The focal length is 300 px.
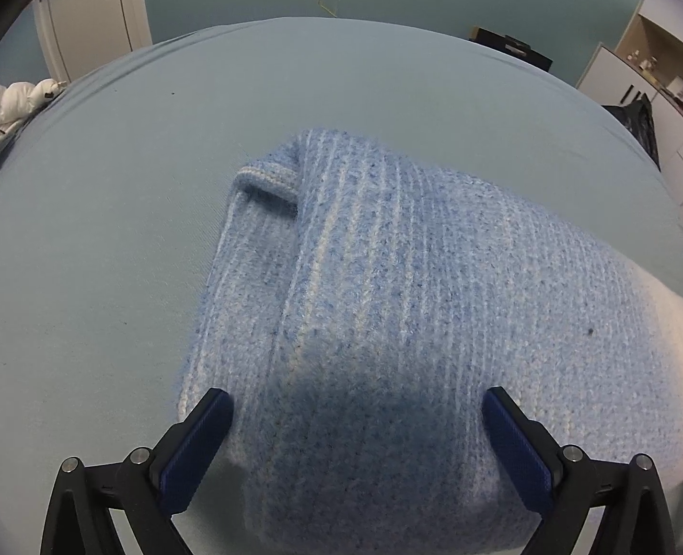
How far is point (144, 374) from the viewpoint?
0.141 metres

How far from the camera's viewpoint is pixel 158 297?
16.4 cm

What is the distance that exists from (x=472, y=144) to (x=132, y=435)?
0.357 m

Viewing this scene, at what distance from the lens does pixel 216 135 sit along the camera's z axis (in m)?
0.235

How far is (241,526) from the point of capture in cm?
10.5

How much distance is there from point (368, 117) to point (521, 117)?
0.236m

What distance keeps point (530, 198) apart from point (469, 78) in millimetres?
268

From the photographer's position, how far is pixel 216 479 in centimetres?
11.3

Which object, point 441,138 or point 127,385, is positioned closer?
point 127,385

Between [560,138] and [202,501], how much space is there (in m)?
0.535

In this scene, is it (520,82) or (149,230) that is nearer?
(149,230)

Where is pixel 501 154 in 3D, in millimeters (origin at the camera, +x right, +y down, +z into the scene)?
(157, -128, 247)

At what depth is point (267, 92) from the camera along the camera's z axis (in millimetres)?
272

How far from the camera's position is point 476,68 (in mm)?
388

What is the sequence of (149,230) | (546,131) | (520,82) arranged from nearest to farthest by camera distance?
1. (149,230)
2. (546,131)
3. (520,82)

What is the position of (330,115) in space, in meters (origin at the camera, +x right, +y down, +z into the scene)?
(-0.011, -0.150, 0.244)

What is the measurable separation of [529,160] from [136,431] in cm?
40.9

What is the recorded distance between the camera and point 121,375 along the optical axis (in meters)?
0.139

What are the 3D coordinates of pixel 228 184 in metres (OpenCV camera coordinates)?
(-0.086, -0.072, 0.205)

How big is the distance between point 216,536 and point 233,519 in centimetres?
1.8

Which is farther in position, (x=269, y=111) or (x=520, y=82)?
(x=520, y=82)

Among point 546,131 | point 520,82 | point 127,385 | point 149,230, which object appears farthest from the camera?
point 520,82

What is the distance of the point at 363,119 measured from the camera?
24.3 cm
